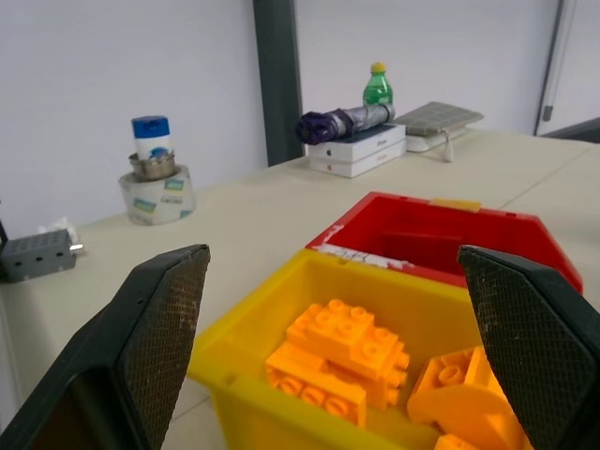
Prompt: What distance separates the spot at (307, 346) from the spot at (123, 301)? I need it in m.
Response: My estimate is 0.176 m.

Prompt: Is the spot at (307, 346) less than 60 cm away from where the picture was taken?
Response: Yes

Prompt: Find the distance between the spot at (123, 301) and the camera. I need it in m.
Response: Somewhere near 0.068 m.

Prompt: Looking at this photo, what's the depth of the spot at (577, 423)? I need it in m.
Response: About 0.060 m.

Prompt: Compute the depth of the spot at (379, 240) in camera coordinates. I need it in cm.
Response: I'd estimate 32.8 cm.

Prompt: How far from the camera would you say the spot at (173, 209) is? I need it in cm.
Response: It's 51.9 cm away.

